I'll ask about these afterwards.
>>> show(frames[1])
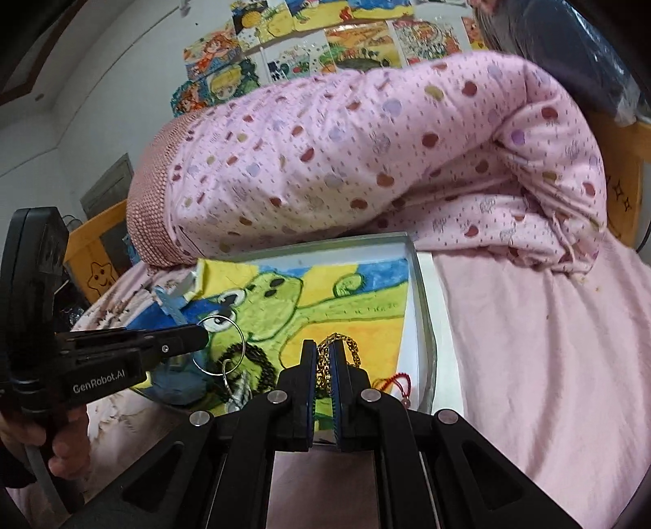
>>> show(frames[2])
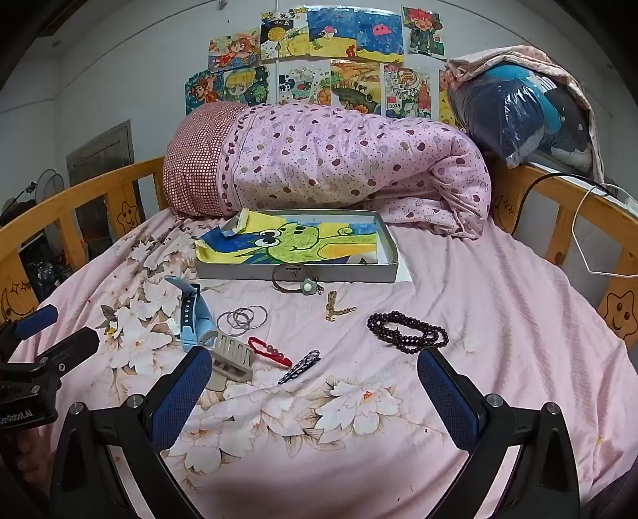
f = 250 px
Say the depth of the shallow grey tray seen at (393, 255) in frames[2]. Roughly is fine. 16 inches.
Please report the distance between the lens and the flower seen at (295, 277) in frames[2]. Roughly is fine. 15 inches.
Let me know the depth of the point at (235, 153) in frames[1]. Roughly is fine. 13 inches.
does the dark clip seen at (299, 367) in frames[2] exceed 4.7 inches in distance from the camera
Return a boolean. True
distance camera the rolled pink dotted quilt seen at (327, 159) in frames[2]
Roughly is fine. 20 inches.
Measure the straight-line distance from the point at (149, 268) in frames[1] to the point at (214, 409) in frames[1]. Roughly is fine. 19 inches.
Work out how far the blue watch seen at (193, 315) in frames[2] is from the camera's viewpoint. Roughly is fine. 10 inches.
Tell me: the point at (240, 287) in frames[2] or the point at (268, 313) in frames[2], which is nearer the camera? The point at (268, 313) in frames[2].
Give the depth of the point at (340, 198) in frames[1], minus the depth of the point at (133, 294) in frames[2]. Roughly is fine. -3 inches.
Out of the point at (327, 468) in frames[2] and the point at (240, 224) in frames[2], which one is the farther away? The point at (240, 224) in frames[2].
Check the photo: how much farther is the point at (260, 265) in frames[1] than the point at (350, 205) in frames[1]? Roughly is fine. 3 inches.
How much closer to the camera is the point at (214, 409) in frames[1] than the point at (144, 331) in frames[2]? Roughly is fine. 4 inches.
